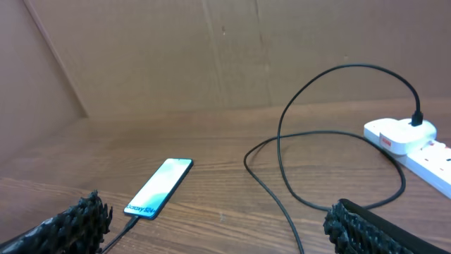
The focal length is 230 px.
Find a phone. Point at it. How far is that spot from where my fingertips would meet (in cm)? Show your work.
Where the fingertips would meet: at (222, 210), depth ≈ 9.5 cm
Phone: at (148, 203), depth ≈ 42.4 cm
Forward = object depth − fingertip depth = 42.4 − 9.5 = 32.9 cm
Right of the fingertips ≈ -13.9 cm
Down from the fingertips ≈ 10.9 cm
Straight-line distance = √(forward² + right² + down²) = √(32.9² + (-13.9)² + 10.9²) = 37.3 cm
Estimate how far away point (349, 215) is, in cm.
8.4
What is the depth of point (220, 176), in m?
0.454
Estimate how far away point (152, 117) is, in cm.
83.1
